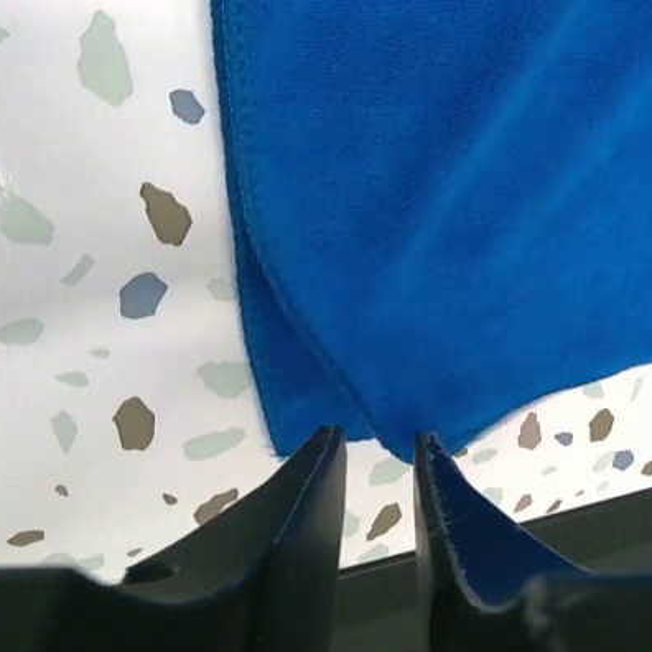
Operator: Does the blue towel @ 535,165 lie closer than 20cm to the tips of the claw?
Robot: Yes
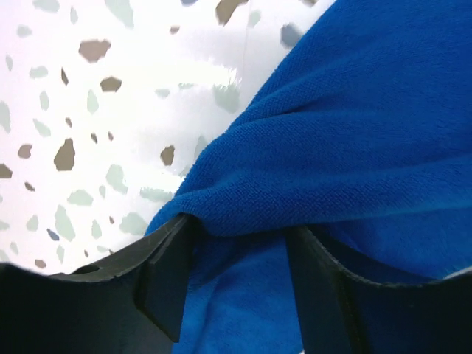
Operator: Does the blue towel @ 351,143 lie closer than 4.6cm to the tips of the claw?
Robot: No
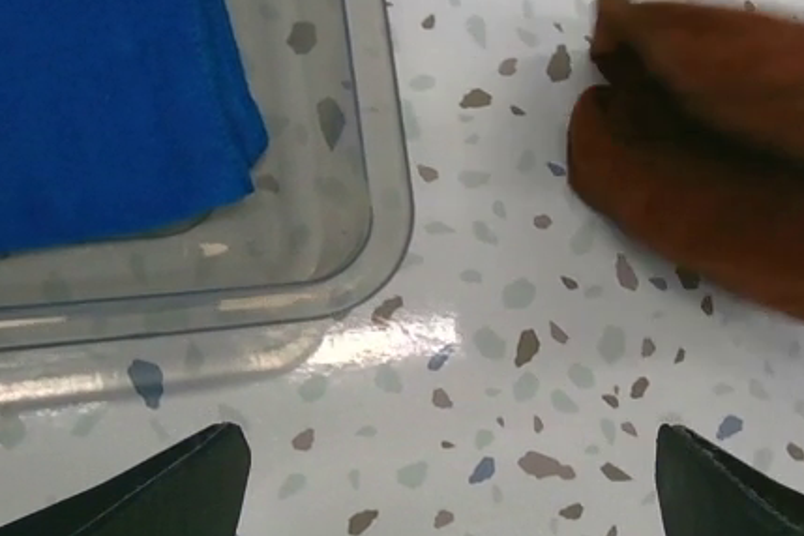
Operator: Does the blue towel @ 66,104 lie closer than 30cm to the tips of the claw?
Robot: Yes
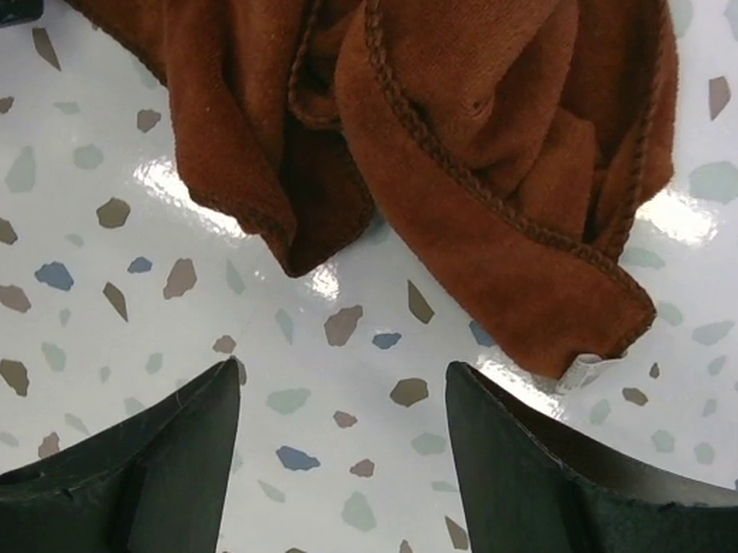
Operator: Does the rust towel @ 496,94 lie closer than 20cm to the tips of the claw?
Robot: Yes
